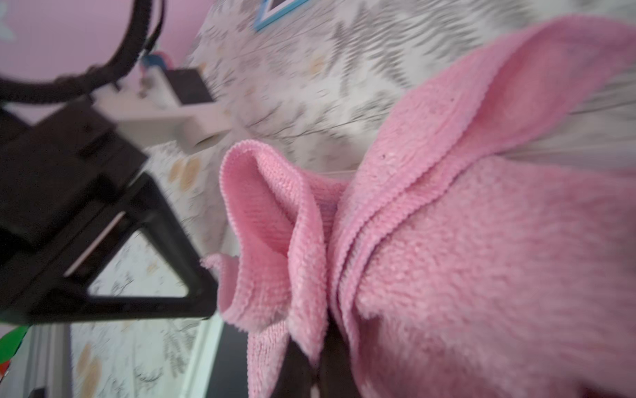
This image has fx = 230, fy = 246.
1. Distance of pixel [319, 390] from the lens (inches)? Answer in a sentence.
In this image, the depth of pixel [319, 390] is roughly 2.5 in.
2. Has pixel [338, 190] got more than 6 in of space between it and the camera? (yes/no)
No
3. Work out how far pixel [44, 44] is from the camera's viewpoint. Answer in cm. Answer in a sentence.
From the viewpoint of this photo, pixel [44, 44] is 34.7 cm away.
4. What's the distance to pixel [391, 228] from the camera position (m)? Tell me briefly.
The range from the camera to pixel [391, 228] is 0.080 m.
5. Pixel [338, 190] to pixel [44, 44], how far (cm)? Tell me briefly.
distance from pixel [338, 190] to pixel [44, 44] is roughly 54.6 cm
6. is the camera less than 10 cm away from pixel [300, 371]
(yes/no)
Yes
